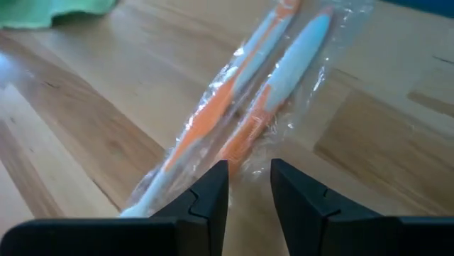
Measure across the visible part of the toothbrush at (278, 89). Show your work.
Actual size ≈ 1.4 cm
Opposite edges: (266, 81), (288, 96)
Size in pixels = √((288 - 266)² + (96 - 81)²) = 27 px
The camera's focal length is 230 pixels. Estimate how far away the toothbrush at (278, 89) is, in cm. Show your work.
Depth = focal length × actual size / size in pixels = 230 × 1.4 / 27 = 11.9 cm
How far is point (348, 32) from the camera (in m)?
0.12
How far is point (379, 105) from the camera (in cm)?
10.5
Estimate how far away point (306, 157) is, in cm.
10.7
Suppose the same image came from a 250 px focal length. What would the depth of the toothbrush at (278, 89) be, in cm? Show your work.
Depth = focal length × actual size / size in pixels = 250 × 1.4 / 27 = 13.0 cm
